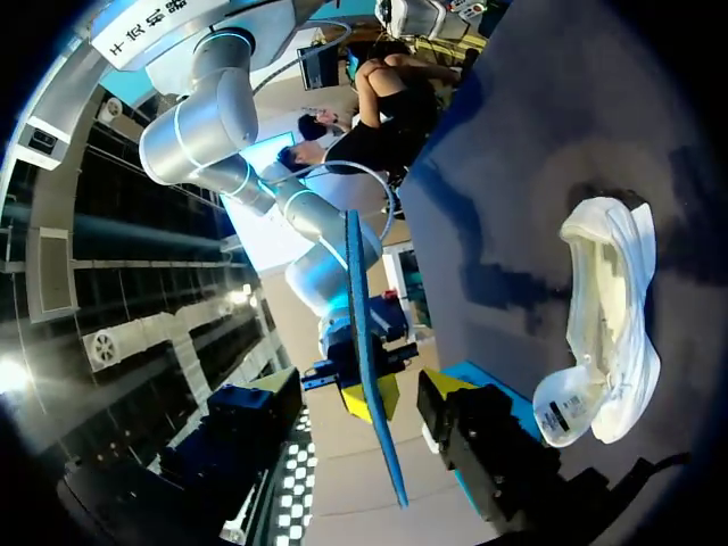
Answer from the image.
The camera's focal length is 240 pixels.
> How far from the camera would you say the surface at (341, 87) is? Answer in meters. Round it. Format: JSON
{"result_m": 1.94}
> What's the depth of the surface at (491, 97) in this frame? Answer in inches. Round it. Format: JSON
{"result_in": 10}
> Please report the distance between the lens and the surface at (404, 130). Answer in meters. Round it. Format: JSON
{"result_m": 1.02}
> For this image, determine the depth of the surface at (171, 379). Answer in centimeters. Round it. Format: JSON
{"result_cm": 350}
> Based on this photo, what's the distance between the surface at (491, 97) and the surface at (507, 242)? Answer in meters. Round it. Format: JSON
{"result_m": 0.26}
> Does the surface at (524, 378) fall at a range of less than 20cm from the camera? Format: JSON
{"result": false}
